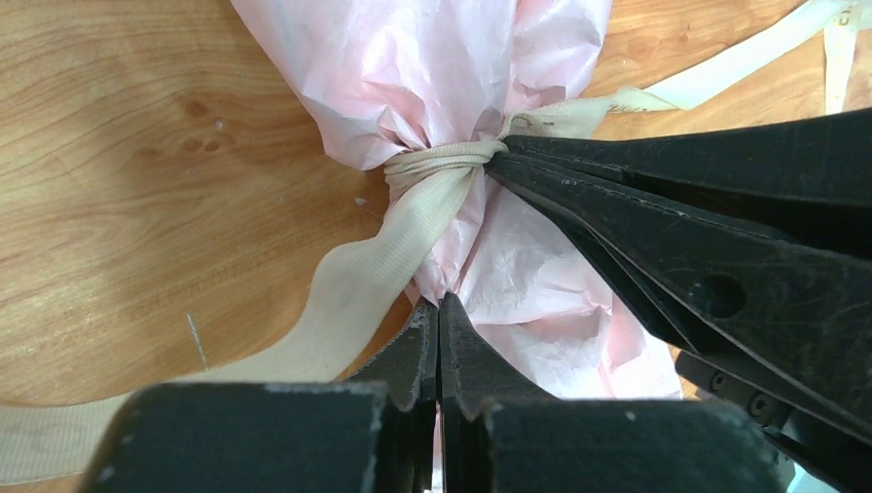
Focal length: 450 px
> Suppose you trimmed away the right half of the picture. Would most of the cream ribbon at (49, 435) remain?
Yes
> If the photo were rotated 360 degrees, which side would the cream ribbon at (49, 435) end up on, left or right?
Left
